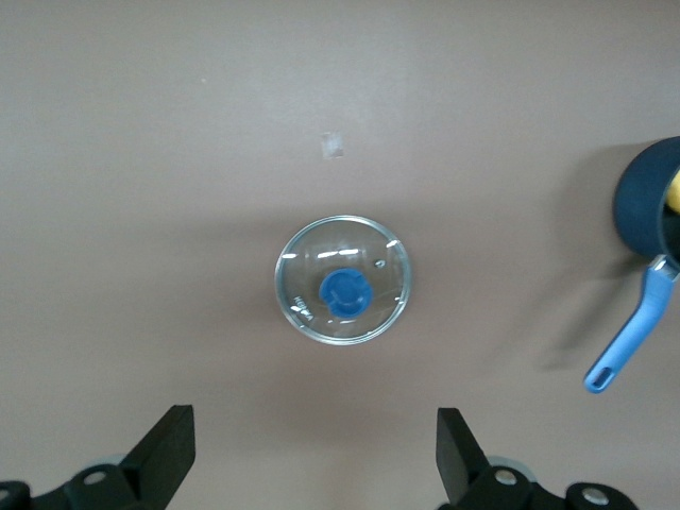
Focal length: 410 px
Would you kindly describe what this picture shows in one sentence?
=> A round glass lid with a blue knob lies on a plain pale surface, with part of a blue pot holding something yellow at the right and black gripper parts at the bottom.
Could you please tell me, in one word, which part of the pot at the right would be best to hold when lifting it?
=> Handle
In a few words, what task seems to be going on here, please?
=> Possibly putting a lid on a pot
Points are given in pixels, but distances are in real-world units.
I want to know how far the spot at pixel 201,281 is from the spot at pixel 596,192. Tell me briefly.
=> roughly 51.5cm
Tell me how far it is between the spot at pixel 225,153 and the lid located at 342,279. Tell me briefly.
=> My estimate is 20.2cm.
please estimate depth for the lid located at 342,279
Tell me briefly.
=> It's about 47.9cm away.
